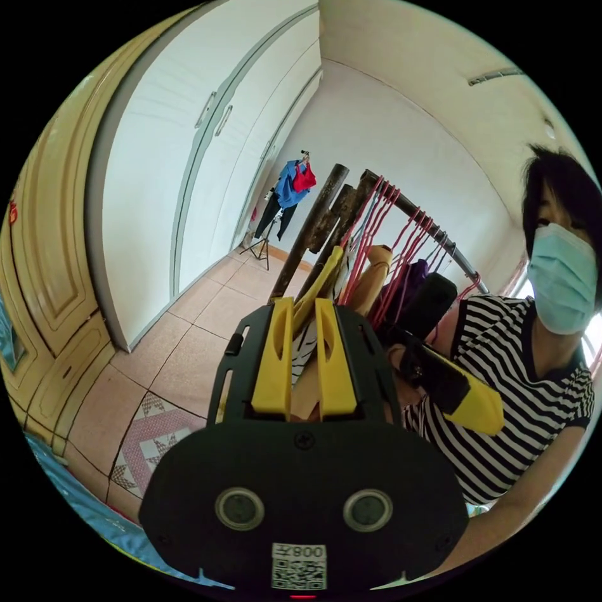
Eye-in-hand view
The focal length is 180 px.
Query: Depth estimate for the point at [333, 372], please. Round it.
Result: 7 centimeters
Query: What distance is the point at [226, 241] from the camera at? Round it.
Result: 170 centimeters
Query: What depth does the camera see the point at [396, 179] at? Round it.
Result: 158 centimeters
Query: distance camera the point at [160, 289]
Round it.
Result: 88 centimeters
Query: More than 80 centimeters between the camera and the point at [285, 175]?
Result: yep
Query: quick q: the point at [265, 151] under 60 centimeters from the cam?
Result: nope
